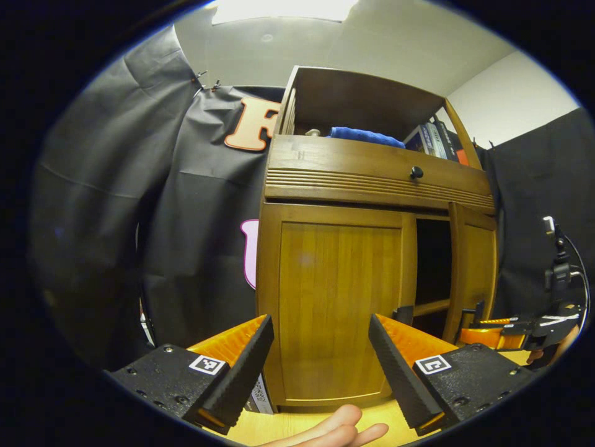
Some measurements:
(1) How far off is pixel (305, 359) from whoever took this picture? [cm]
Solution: Approximately 23.5cm.
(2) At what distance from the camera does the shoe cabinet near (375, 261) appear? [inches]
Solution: 10.4in or so.
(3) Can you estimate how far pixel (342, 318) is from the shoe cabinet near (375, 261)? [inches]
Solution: It comes to 4.2in.
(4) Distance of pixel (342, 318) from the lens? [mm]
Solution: About 248mm.
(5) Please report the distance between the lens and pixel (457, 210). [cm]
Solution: Approximately 23.4cm.
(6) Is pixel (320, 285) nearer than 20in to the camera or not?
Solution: Yes
